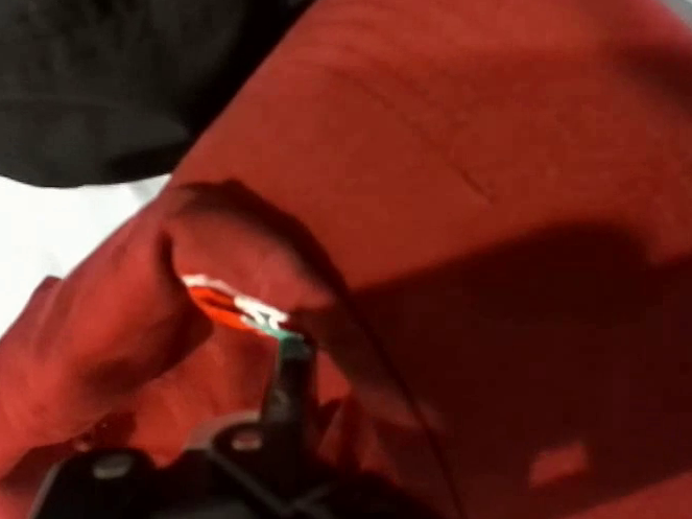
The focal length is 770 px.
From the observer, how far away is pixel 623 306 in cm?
13.3

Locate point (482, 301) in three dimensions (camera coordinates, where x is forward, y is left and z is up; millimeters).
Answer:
(134, -24, -7)

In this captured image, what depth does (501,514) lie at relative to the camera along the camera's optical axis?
0.14 metres

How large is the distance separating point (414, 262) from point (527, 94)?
0.03 m

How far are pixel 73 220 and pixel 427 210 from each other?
18.5 cm

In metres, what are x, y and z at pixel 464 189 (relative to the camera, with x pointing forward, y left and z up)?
(0.132, -0.021, 0.012)

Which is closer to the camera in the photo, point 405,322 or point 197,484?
point 197,484

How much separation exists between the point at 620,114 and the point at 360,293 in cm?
5.4

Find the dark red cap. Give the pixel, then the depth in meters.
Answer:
(546,141), 0.130 meters

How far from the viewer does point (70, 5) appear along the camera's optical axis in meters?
0.15

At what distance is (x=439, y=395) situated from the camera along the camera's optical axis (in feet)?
0.45

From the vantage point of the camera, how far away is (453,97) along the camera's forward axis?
130mm

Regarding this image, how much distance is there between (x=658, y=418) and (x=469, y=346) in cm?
3.8

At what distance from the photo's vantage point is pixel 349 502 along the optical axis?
9.2 centimetres

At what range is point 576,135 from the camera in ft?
0.42

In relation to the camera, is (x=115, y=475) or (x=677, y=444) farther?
(x=677, y=444)

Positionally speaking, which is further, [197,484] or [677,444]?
[677,444]

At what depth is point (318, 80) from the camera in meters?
0.14
